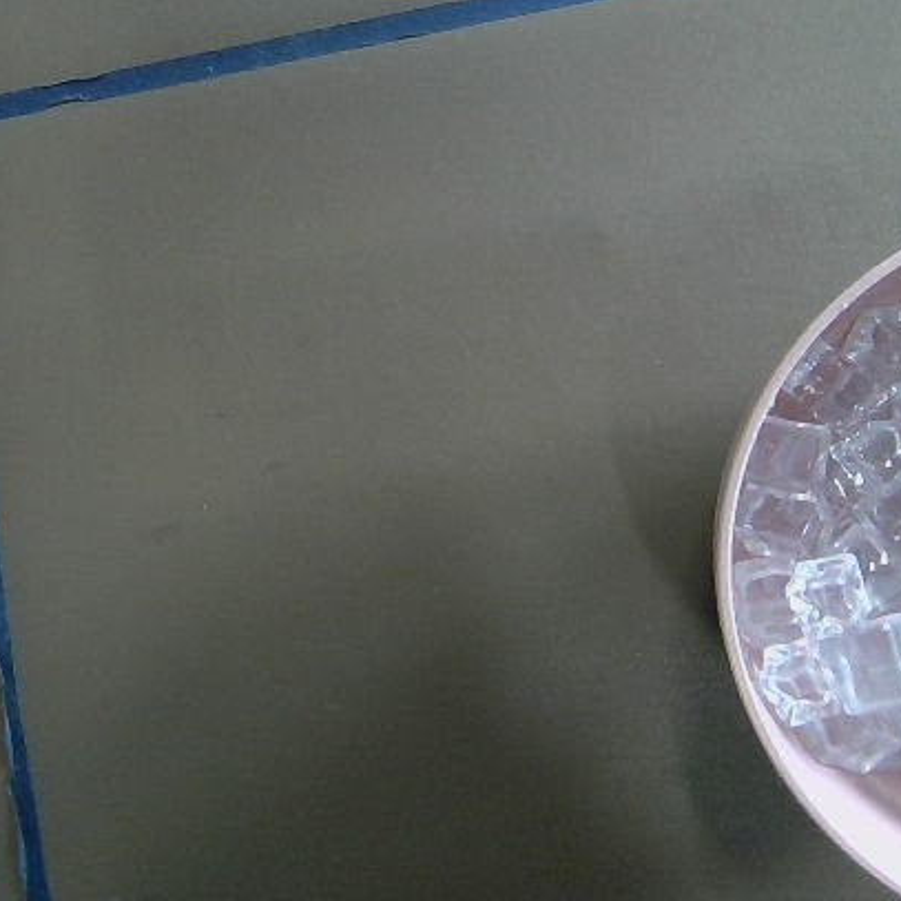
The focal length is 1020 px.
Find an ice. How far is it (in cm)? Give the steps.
Position in the image: (875, 667)
Edge pixels: (861, 622), (885, 710)
Apparent span = √((885 − 861)² + (710 − 622)²) = 91 px
Real span ≈ 2.7 cm
Depth = focal length × real span ÷ apparent span = 1020 × 2.7 ÷ 91 = 30.3 cm
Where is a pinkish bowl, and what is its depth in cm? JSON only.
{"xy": [891, 822], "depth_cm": 30.9}
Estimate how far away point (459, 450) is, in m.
0.381
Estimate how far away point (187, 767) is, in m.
0.386
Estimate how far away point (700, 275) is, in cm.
37.5
